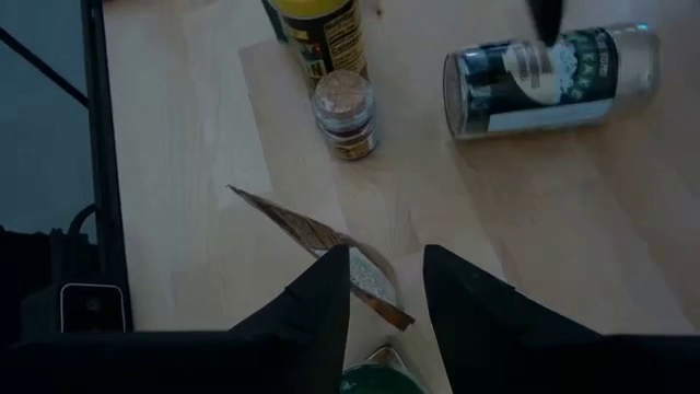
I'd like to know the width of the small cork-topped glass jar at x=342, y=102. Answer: around 3.6 cm
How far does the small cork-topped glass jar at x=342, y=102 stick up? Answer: around 6.0 cm
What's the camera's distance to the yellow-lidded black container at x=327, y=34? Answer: around 19.8 cm
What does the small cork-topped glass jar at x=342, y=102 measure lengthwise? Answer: around 5.9 cm
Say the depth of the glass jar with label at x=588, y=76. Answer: around 20.1 cm
